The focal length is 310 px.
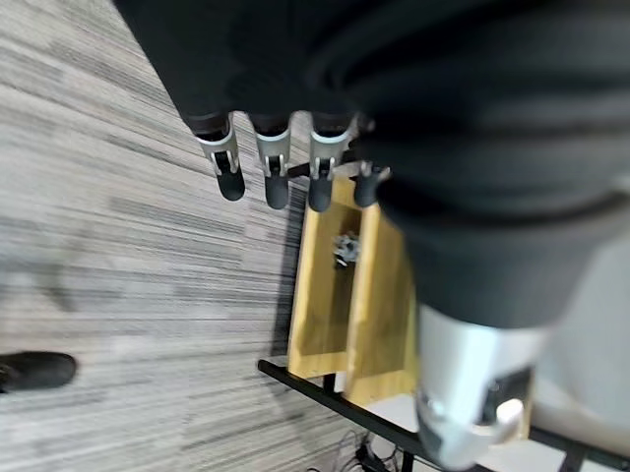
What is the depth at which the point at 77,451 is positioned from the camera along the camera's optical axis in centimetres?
52.1

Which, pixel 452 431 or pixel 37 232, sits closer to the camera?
pixel 452 431

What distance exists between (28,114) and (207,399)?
618 millimetres

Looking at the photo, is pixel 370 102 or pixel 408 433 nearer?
pixel 370 102

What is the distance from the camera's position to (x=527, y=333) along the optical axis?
7.2 cm

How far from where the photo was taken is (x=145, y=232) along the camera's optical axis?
587 mm

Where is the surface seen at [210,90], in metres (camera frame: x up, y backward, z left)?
(0.040, -0.075, 0.028)

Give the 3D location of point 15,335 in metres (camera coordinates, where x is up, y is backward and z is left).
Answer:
(-0.124, -0.463, 0.472)

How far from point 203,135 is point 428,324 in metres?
0.10

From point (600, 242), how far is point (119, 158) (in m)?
0.67

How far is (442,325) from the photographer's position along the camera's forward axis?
0.08 m

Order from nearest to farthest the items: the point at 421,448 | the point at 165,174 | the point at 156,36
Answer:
the point at 156,36, the point at 421,448, the point at 165,174

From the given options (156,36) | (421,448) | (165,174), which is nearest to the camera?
(156,36)

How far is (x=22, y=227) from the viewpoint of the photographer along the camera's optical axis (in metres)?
0.47

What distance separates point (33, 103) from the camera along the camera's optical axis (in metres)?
0.47

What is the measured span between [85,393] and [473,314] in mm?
679

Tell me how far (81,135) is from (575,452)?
941 millimetres

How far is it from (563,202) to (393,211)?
0.104 ft

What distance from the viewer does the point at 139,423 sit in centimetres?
59.1

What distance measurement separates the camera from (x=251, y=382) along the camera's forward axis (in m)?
0.77

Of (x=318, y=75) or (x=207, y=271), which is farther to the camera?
(x=207, y=271)

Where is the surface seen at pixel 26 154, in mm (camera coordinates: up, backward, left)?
(154, -466, 459)

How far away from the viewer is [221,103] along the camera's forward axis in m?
0.08
